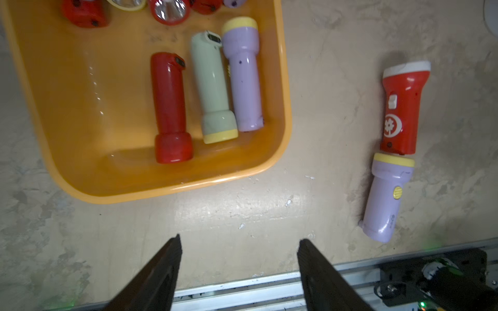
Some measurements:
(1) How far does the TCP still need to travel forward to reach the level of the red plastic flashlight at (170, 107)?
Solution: Something like 14.2 centimeters.
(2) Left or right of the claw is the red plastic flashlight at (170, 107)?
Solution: Confirmed: left.
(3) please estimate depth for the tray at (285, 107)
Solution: Roughly 18.8 centimeters from the viewpoint.
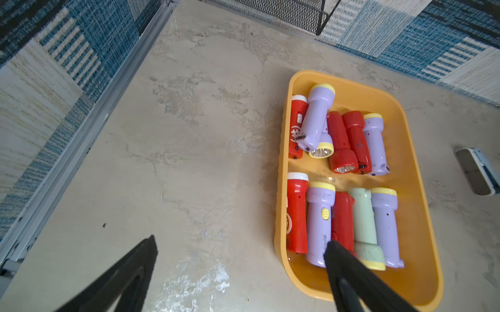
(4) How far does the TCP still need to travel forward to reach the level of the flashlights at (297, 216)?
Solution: Something like 14.0 centimeters.
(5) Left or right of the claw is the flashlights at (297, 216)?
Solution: Confirmed: right.
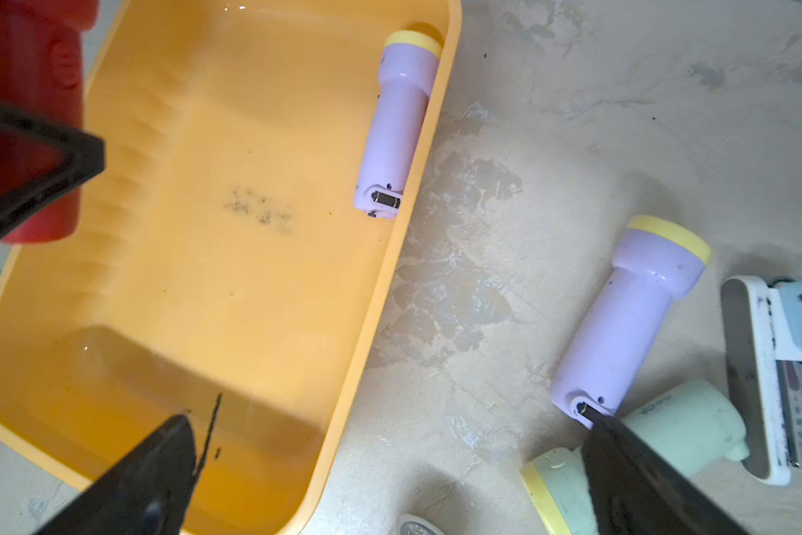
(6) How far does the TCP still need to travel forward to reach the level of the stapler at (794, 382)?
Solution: Something like 10.3 centimeters.
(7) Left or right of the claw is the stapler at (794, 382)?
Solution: Confirmed: right.
